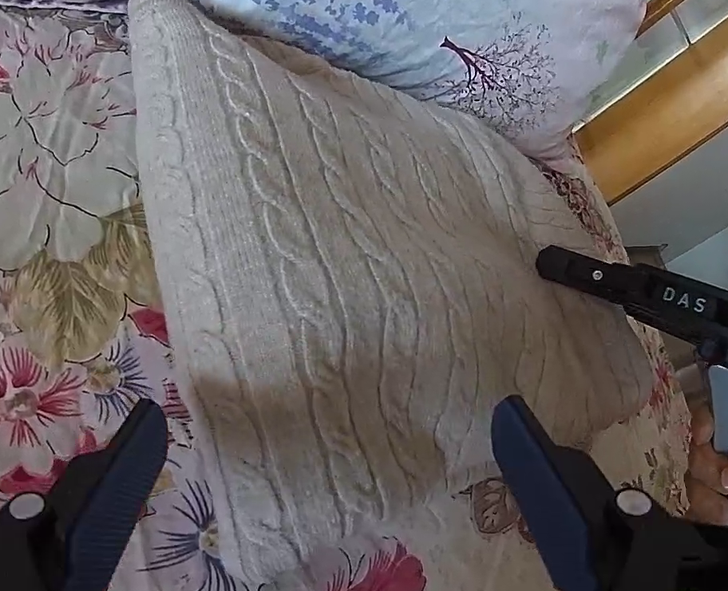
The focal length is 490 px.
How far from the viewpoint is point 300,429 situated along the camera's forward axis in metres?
0.14

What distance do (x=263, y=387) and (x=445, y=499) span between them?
4.46 inches

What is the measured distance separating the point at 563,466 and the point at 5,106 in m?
0.22

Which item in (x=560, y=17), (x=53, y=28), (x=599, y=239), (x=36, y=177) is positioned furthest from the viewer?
(x=599, y=239)

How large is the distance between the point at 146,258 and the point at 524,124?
0.31 metres

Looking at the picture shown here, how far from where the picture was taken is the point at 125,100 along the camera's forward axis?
18.5 centimetres

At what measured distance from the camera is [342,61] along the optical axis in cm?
27.1

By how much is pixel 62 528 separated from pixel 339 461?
8.9 centimetres

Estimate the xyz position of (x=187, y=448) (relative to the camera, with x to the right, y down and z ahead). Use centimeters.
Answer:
(-5.6, 5.0, 14.5)

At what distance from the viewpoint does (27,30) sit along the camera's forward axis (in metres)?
0.17

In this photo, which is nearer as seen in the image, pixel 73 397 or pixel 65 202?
pixel 73 397

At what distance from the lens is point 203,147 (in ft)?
0.50

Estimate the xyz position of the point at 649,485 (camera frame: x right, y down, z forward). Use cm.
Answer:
(24.4, 16.2, 34.4)

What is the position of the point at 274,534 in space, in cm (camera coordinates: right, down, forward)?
(-2.4, 6.8, 12.5)

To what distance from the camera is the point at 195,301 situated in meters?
0.14

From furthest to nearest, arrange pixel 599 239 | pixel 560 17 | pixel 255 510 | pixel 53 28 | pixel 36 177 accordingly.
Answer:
pixel 599 239
pixel 560 17
pixel 53 28
pixel 36 177
pixel 255 510

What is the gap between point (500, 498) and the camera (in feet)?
0.74

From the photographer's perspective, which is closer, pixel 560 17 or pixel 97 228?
pixel 97 228

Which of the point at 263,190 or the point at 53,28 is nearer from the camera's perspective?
the point at 263,190

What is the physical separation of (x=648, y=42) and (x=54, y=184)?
1725mm

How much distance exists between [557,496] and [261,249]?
11.0 centimetres

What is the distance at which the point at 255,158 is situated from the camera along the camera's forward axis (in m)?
0.16

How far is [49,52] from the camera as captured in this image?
169mm
